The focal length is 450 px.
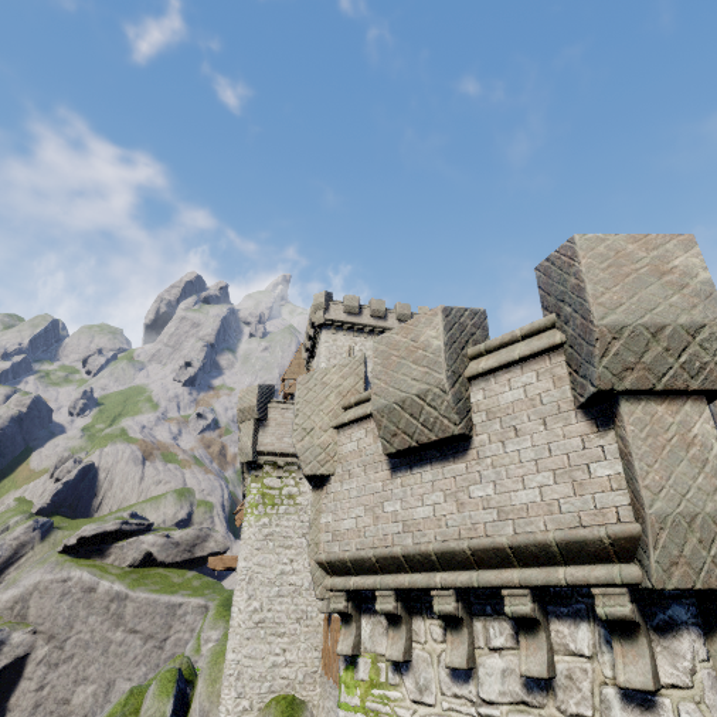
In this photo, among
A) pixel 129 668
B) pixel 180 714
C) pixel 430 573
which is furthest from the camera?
pixel 129 668

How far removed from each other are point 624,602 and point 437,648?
262 cm

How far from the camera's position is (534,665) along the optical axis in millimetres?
4461

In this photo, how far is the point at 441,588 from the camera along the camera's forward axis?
537cm

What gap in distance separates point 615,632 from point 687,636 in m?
0.59

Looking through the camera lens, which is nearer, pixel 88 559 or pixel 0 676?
pixel 0 676

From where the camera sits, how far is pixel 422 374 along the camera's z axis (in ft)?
19.5

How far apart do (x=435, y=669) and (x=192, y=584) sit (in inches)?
2326

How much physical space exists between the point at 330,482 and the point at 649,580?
4792mm

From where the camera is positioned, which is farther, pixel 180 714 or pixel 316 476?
pixel 180 714

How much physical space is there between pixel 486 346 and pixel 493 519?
2.22m

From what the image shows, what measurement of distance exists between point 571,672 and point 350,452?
410 cm

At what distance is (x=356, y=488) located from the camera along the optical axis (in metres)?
6.95

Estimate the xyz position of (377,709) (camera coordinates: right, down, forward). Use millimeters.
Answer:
(274, 4727, 5927)

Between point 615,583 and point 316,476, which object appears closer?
point 615,583

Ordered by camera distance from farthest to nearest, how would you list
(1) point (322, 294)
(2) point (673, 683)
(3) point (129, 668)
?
(3) point (129, 668) → (1) point (322, 294) → (2) point (673, 683)

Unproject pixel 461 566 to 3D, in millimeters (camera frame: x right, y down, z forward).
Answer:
(1243, 2499, 5261)

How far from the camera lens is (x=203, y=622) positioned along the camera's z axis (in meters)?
42.0

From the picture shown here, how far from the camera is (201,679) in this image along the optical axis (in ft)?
68.4

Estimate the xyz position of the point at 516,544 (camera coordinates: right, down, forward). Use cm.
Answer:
(171, 201, 468)

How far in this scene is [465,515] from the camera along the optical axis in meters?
5.34

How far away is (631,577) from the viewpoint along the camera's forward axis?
3882 mm

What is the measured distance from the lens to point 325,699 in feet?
59.3
